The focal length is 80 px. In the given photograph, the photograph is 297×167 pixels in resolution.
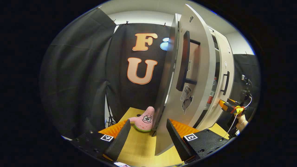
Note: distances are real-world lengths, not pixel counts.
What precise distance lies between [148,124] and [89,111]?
652 mm

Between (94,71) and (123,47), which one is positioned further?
(123,47)

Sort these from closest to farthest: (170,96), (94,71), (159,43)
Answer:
1. (170,96)
2. (94,71)
3. (159,43)

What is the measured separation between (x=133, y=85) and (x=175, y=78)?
1.943 ft

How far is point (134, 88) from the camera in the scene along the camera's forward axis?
82.4 cm

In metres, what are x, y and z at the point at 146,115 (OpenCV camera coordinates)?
(-0.014, 0.231, 0.459)

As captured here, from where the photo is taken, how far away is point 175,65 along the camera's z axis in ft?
1.026

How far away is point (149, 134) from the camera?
42.9cm

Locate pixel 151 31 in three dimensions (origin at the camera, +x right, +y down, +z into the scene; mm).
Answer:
(41, -769, 715)

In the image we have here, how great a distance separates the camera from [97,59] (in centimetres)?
61.6

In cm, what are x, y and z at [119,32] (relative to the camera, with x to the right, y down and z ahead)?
(-40.0, -81.4, 72.1)

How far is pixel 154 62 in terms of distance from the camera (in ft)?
2.437

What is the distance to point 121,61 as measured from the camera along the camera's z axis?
0.798m

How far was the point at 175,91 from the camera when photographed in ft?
0.840

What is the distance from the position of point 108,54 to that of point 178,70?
0.836m

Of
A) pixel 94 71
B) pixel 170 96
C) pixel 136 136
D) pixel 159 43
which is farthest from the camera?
pixel 159 43

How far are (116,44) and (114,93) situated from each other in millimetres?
710

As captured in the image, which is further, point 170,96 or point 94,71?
point 94,71

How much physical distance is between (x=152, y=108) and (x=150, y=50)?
659 mm

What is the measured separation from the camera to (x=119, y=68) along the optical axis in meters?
0.811

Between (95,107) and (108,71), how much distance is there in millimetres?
512

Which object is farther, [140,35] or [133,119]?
[140,35]

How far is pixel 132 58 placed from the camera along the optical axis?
76.6 cm
